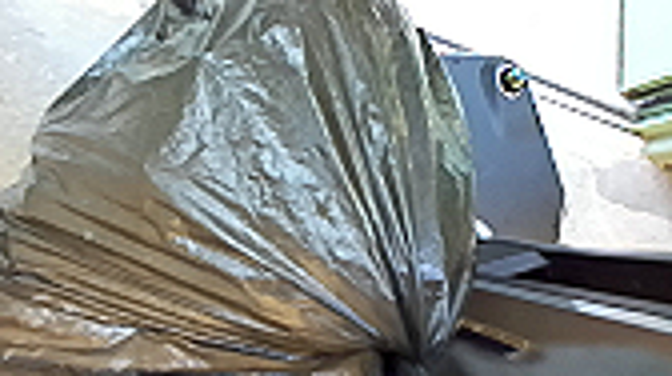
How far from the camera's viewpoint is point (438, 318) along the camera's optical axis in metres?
0.12

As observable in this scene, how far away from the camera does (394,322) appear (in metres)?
0.12

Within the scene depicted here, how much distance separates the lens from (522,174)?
1.843 ft

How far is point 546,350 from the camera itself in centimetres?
16.0

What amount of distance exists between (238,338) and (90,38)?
2.398 ft

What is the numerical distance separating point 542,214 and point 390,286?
0.53 m

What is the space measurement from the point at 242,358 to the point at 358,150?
8.4 cm

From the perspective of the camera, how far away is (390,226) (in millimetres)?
127

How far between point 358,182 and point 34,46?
74.8 centimetres

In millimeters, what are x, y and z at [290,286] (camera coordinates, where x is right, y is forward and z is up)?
(-15, 121, -33)

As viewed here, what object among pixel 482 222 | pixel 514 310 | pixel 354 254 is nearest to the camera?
pixel 354 254

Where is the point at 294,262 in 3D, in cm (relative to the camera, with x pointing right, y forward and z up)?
(-1.4, 12.2, -2.5)

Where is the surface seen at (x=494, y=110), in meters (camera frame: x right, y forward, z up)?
(0.248, 0.569, 0.123)

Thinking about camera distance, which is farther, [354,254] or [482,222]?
[482,222]

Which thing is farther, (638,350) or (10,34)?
(10,34)

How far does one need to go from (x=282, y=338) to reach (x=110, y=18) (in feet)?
2.48

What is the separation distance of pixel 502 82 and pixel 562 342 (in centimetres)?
50.7

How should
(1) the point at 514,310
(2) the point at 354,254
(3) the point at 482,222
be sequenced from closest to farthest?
(2) the point at 354,254 < (1) the point at 514,310 < (3) the point at 482,222

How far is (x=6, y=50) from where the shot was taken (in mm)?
599

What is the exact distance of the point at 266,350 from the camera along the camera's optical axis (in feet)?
0.41

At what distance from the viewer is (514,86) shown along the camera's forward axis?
579 millimetres

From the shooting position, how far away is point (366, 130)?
0.14m

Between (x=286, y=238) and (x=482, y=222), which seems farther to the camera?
(x=482, y=222)
